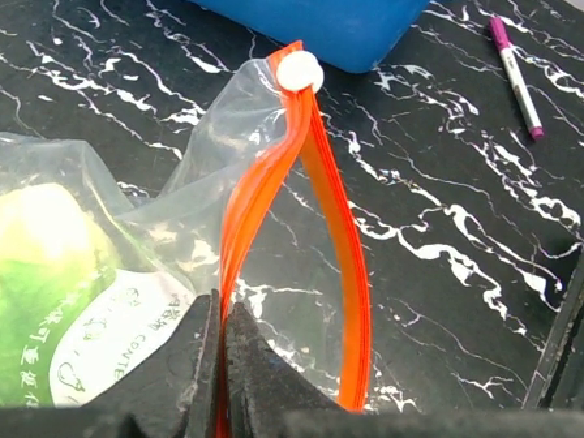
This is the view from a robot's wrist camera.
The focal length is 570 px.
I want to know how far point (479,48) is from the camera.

around 57.2 cm

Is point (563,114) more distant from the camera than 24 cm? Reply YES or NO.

YES

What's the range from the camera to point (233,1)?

around 47.5 cm

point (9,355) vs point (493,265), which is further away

point (493,265)

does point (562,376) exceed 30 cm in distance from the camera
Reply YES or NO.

YES

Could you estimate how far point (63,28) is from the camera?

around 45.1 cm

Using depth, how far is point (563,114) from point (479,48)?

around 9.9 cm

